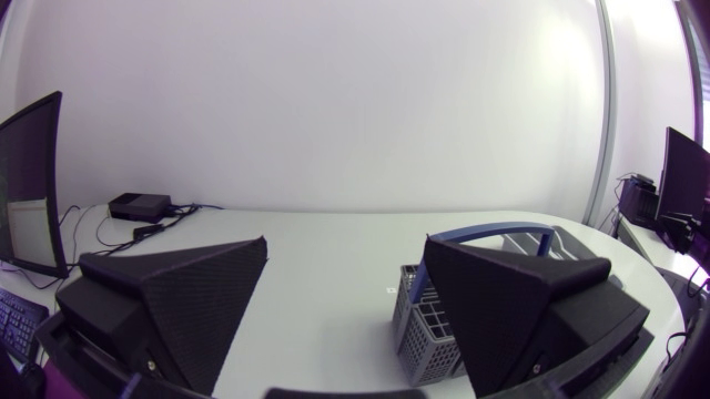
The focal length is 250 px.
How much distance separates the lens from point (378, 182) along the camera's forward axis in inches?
31.56

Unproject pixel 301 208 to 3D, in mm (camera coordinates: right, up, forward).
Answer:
(-142, -92, 809)

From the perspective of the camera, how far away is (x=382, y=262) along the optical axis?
55.6 centimetres

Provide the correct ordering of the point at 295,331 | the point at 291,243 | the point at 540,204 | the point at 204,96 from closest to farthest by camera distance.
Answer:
the point at 295,331 → the point at 291,243 → the point at 204,96 → the point at 540,204

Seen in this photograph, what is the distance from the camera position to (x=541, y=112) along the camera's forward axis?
2.530ft

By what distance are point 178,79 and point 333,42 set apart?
1.706ft

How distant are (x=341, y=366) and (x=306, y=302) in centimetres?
15.4

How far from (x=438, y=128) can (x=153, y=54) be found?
1.02 m

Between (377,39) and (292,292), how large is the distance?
2.315 feet

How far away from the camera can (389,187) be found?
810 mm

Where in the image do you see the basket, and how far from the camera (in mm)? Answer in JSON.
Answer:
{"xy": [419, 330], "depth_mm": 242}

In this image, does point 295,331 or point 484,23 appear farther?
point 484,23

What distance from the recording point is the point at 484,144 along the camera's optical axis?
2.601 ft

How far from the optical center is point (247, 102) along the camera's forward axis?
69.4 cm

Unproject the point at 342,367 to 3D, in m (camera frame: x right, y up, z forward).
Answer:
(-0.003, -0.266, 0.286)

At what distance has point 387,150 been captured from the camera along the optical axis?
0.77 m

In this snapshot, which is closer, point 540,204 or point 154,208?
point 154,208

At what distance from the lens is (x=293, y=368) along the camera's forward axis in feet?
0.91
